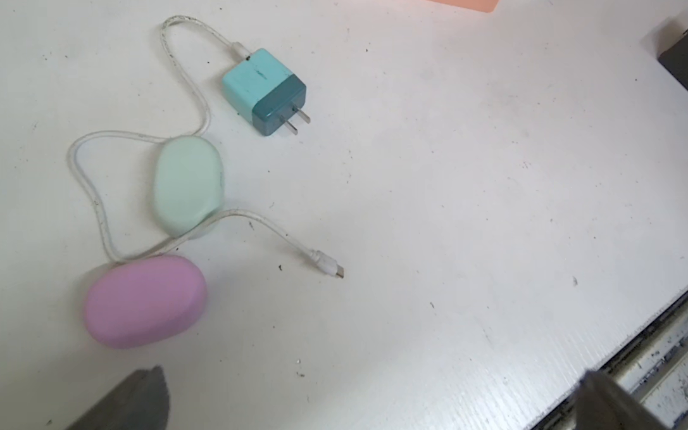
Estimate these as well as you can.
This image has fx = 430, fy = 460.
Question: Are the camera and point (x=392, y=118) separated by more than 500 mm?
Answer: Nope.

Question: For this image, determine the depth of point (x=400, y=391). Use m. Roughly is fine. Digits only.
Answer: 0.27

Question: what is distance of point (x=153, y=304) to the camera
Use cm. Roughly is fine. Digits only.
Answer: 24

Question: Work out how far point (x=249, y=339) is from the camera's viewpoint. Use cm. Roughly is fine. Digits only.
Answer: 26

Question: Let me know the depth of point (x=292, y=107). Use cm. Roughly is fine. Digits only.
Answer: 30

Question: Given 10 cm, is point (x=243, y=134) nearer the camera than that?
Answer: Nope.

